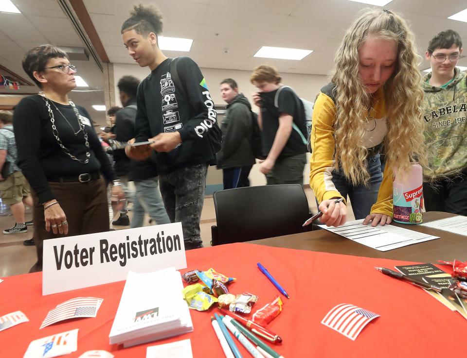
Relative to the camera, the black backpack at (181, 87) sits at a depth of 1225 millimetres.
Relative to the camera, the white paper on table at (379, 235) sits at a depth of 923 millimetres.
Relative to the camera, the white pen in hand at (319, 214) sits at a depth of 941 millimetres.
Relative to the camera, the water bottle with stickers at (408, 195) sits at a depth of 998 millimetres.
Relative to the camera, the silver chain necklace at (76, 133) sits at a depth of 1327 millimetres.
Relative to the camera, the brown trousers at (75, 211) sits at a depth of 1342 millimetres.
